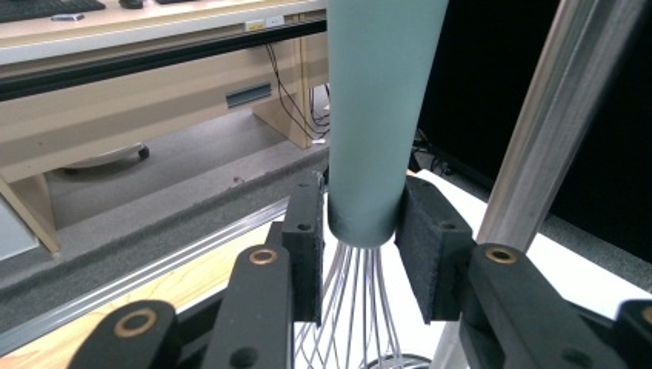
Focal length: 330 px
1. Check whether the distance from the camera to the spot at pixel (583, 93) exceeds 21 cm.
No
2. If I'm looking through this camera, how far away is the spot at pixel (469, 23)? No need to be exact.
Approximately 139 cm
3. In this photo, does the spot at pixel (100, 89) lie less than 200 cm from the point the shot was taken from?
Yes
